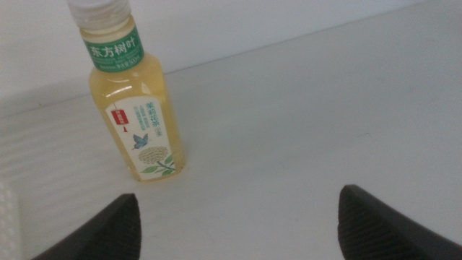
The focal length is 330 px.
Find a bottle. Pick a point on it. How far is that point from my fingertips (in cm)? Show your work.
Where the fingertips would meet: pixel (244, 210), depth: about 11.9 cm
Bottle: pixel (128, 89), depth: about 25.9 cm
Forward = object depth - fingertip depth = 25.9 - 11.9 = 14.0 cm
Right of the fingertips: about -8.7 cm
Down from the fingertips: about -6.2 cm
Total distance = sqrt(forward^2 + right^2 + down^2) = sqrt(14.0^2 + (-8.7)^2 + (-6.2)^2) = 17.6 cm
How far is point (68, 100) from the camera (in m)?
0.451
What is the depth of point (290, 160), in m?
0.365
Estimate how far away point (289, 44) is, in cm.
51.1
